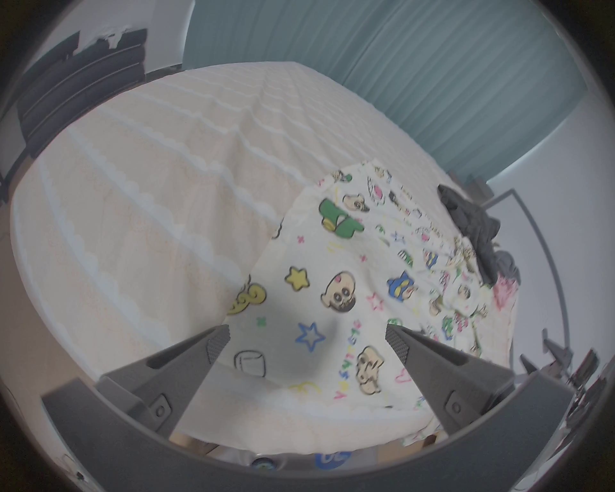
1. depth from camera for the point at (355, 329)
(in cm)
14.4
2. Length of the straight line joining the point at (425, 242) and the point at (355, 329) in cm?
25.5
3. I need to know: is the point at (335, 332) over 31 centimetres from the camera? Return a boolean.
False
4. What is the Euclidean distance between the point at (334, 278) and the point at (366, 200) in cm?
15.9
5. quick q: the point at (425, 242) farther from cam than the point at (334, 278)? Return a boolean.
True
